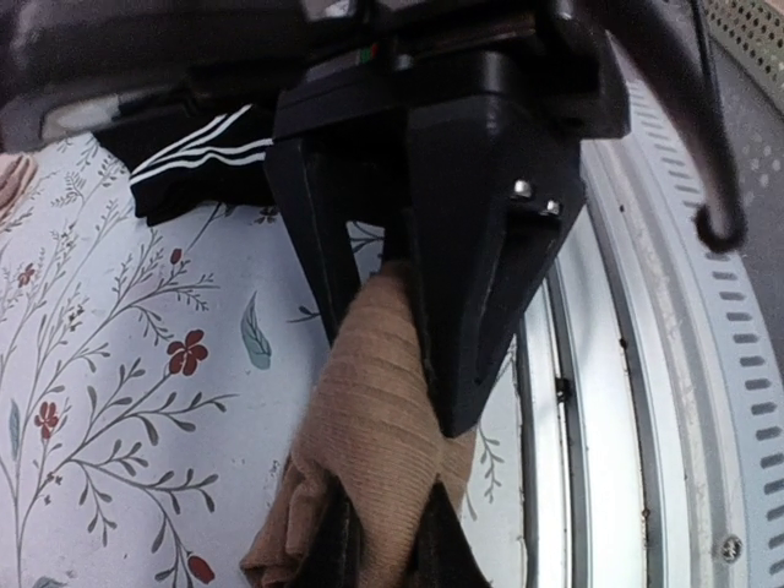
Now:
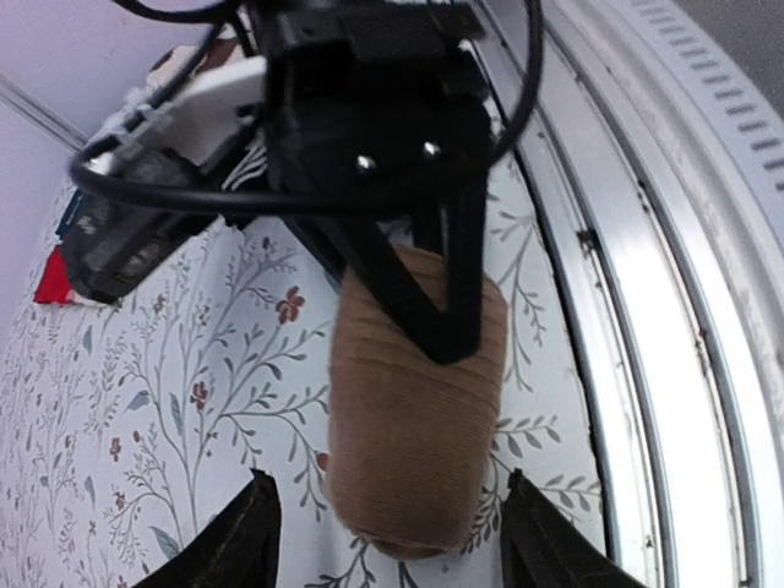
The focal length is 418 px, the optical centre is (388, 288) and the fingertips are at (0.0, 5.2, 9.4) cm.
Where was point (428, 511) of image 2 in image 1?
out of view
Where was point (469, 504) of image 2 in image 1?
out of view
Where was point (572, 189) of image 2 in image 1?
[559, 324]
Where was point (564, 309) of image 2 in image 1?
[523, 466]
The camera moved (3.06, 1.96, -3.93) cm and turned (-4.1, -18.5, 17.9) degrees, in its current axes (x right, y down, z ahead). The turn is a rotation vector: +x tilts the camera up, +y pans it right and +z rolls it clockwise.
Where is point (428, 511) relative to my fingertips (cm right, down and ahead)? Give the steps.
Same point in image 1: out of view, so can't triangulate
Depth by eye ≈ 10.1 cm
Right of the camera ≈ 1.1 cm
Down from the camera ≈ 6.0 cm
From the fingertips = (right, down, depth) − fingertips = (1.1, 6.0, 10.1) − (0.0, 5.2, 9.4) = (1.1, 0.8, 0.7) cm
Between the fingers? maybe
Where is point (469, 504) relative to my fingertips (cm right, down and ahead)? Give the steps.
Same point in image 1: out of view, so can't triangulate
Depth by eye ≈ 10.8 cm
Right of the camera ≈ 2.3 cm
Down from the camera ≈ 6.2 cm
From the fingertips = (right, down, depth) − fingertips = (2.3, 6.2, 10.8) − (0.0, 5.2, 9.4) = (2.3, 1.0, 1.4) cm
Between the fingers? maybe
